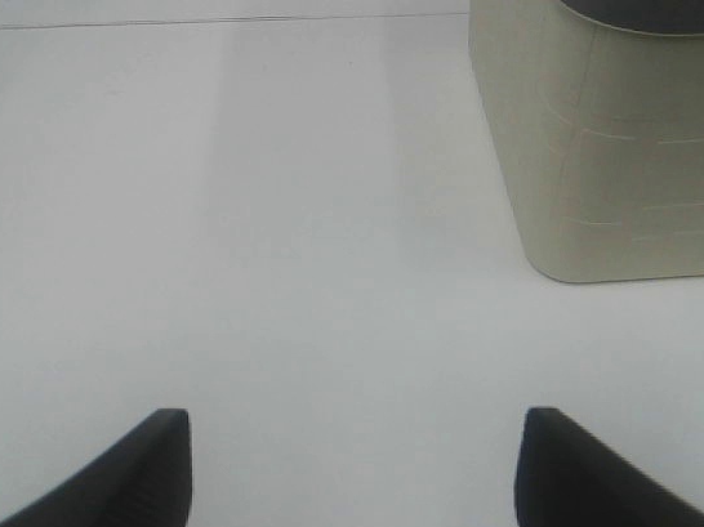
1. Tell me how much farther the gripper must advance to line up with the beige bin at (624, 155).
10 in
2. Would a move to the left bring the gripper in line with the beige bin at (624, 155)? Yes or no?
No
